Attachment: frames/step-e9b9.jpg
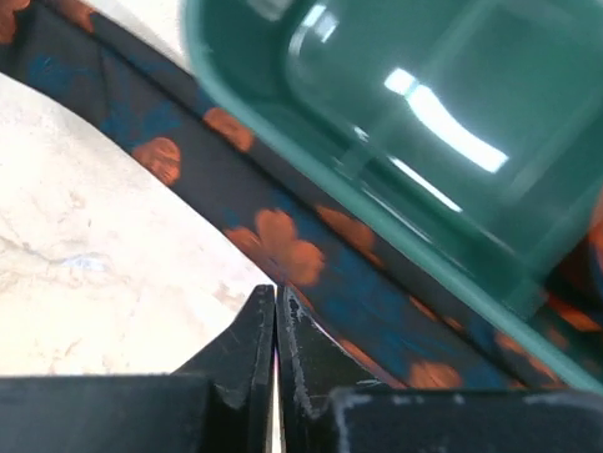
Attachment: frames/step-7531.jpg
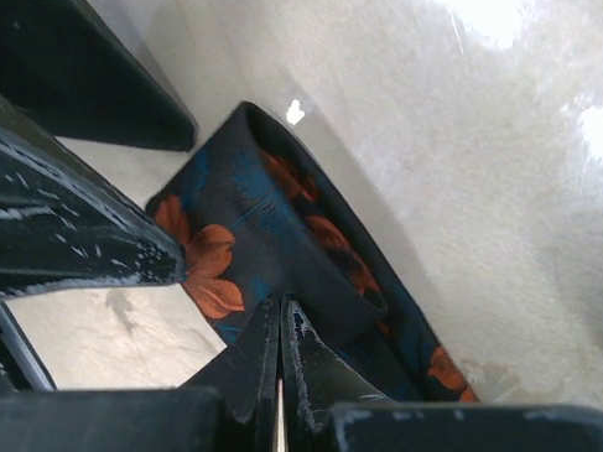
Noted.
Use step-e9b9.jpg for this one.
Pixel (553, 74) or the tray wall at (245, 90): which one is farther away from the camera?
Pixel (553, 74)
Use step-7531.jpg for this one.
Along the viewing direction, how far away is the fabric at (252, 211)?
0.145 metres
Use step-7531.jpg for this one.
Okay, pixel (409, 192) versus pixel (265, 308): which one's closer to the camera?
Pixel (265, 308)
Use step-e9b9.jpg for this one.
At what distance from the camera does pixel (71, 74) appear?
0.217 metres
